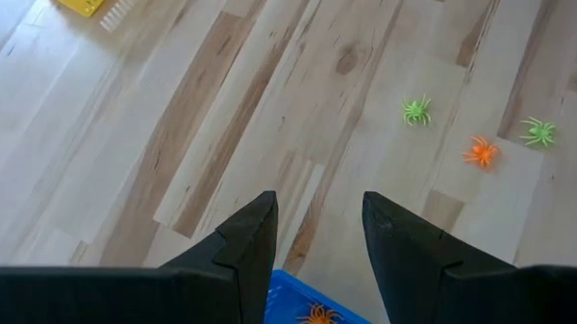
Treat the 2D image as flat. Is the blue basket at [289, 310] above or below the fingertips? below
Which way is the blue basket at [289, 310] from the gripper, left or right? left
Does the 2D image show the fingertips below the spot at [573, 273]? no
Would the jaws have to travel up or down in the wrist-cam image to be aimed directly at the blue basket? down
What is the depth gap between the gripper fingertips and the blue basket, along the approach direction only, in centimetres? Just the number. 10.6
